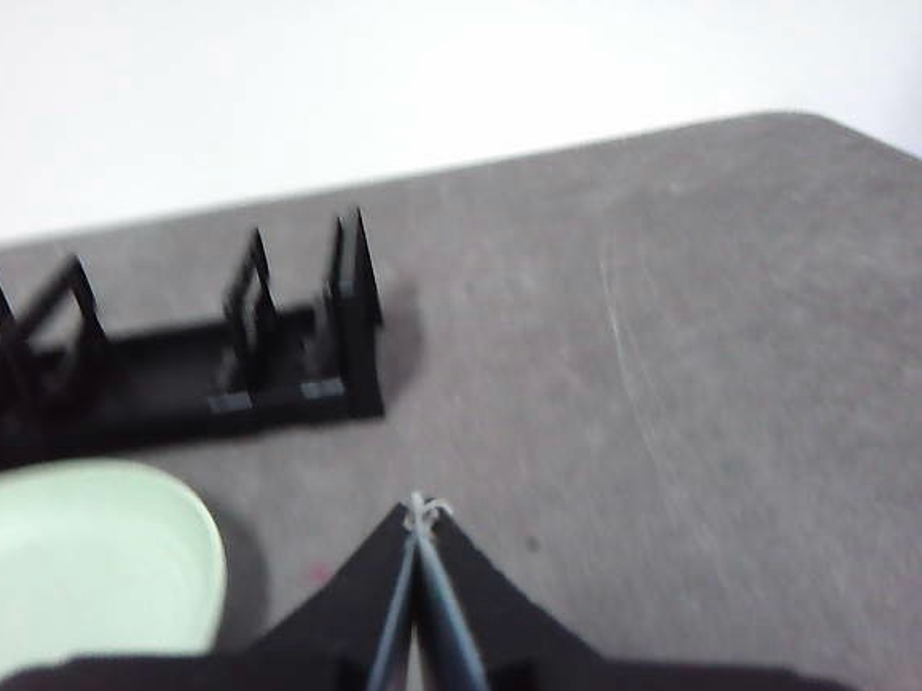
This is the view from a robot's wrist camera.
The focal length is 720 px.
Q1. How much does the wrist need to advance for the fingertips to be even with the pale green plate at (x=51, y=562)? Roughly is fine. Say it as you would aloud.
A1. Sixteen centimetres

Q2. The pale green plate sideways from the fingers: how far? Roughly is fine. Say it as you would aloud.
A2. Left by seventeen centimetres

